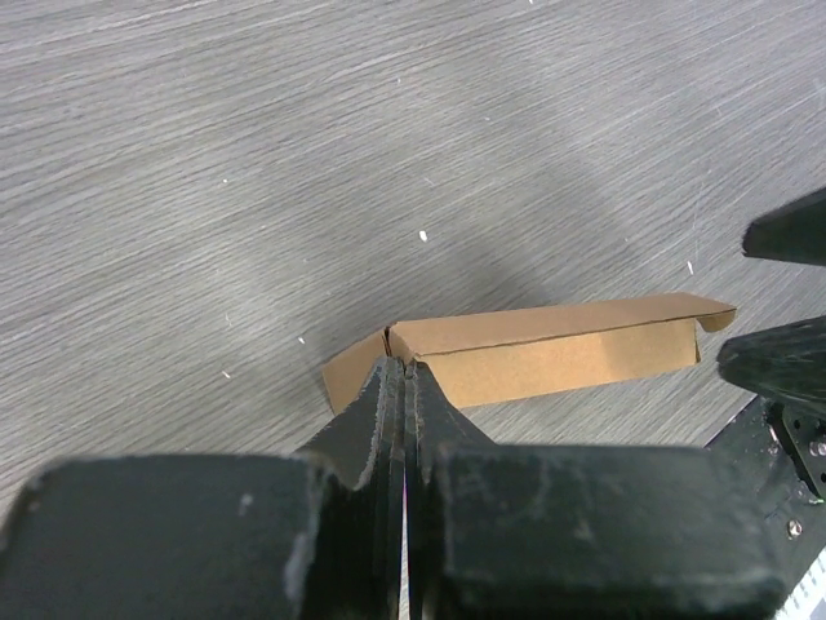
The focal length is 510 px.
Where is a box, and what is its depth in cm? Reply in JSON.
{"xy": [488, 358], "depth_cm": 15.4}
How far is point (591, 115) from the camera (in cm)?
31.1
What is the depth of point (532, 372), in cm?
16.3
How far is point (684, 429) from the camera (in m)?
0.30
